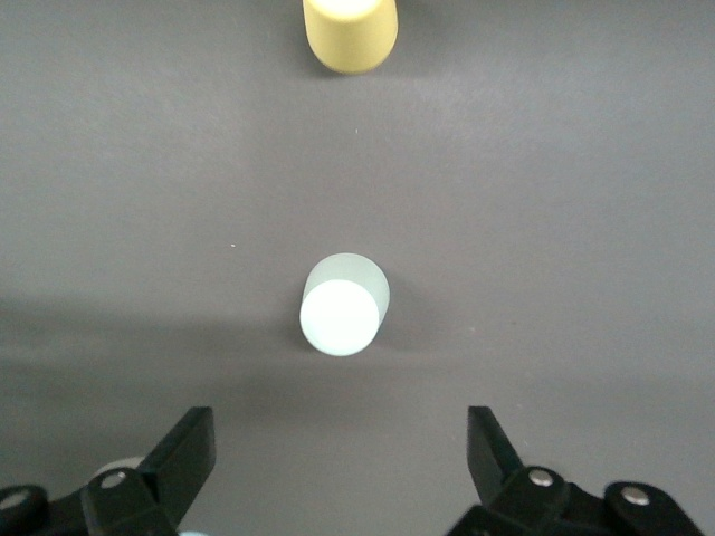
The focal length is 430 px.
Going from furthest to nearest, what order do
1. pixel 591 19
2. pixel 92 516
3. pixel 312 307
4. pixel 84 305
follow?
pixel 84 305, pixel 591 19, pixel 312 307, pixel 92 516

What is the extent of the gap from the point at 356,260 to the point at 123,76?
0.842 feet

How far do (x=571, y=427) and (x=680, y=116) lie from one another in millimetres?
290

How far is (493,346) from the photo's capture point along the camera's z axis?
1.297 feet

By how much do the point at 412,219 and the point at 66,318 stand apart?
0.335 meters

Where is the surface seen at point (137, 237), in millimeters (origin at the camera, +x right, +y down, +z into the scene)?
(-201, -29, 389)

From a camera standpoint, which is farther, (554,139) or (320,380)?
(320,380)

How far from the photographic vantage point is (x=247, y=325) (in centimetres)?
39.9

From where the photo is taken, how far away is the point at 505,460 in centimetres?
11.4

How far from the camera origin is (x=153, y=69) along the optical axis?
0.368 meters

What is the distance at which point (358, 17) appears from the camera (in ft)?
0.933

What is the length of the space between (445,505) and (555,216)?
0.967 feet

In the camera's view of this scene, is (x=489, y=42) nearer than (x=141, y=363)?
Yes

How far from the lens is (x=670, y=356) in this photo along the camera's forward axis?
39.2cm

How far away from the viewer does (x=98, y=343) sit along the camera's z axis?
40.5 centimetres

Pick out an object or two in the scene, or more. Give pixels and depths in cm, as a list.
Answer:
- green cup (344,303): 29.7 cm
- yellow cup (351,32): 30.2 cm

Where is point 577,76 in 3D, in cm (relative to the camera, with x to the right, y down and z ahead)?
(18.2, -16.2, 36.0)

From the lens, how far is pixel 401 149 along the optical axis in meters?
0.372
